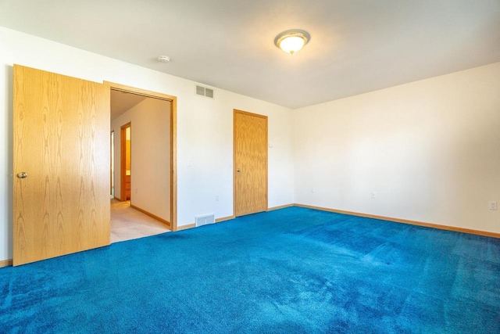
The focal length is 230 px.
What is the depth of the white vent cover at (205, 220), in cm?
410.2
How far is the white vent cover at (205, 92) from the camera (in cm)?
411.9
